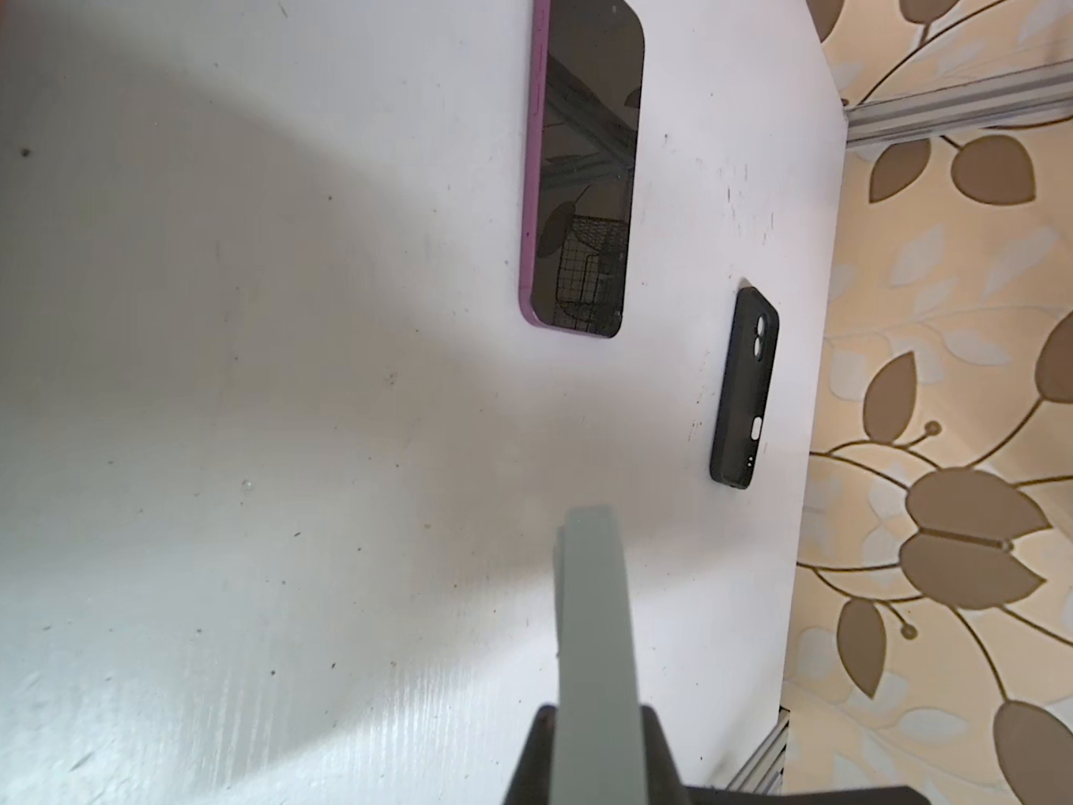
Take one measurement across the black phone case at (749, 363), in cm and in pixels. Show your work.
Actual size ≈ 15.6 cm
Edge pixels: (730, 485), (760, 293)
Size in the image = √((760 − 730)² + (485 − 293)²) = 194 px
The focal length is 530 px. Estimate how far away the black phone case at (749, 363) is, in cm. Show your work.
Distance from the camera = focal length × actual size ÷ size in the image = 530 × 15.6 ÷ 194 = 42.6 cm
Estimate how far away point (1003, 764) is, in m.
0.583
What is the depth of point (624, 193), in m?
0.269
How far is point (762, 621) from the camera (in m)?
0.560
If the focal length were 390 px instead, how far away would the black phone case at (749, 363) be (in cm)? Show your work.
Distance from the camera = focal length × actual size ÷ size in the image = 390 × 15.6 ÷ 194 = 31.4 cm
